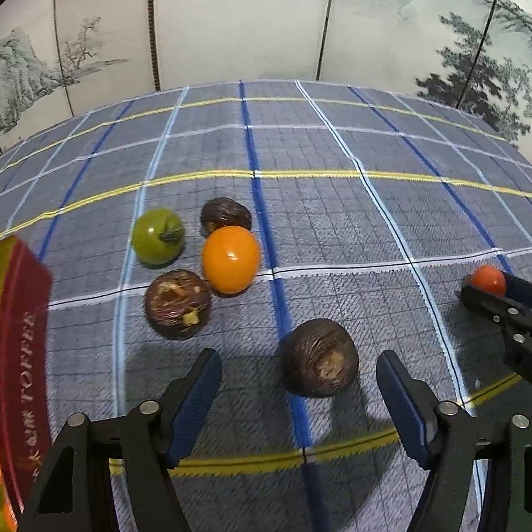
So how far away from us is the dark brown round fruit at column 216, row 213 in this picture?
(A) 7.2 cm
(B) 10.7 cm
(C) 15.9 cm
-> C
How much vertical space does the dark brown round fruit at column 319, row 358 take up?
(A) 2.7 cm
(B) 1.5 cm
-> A
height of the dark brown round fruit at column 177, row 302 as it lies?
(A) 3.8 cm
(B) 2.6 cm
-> B
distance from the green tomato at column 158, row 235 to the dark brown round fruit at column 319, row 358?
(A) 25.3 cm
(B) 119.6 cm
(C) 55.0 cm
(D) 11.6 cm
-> D
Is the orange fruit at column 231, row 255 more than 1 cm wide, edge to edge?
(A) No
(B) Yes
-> B
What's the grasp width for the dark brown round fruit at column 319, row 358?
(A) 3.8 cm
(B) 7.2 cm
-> A
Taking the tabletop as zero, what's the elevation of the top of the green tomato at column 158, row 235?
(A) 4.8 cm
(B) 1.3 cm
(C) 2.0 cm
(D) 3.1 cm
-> D
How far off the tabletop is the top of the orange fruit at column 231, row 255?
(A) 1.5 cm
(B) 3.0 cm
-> B
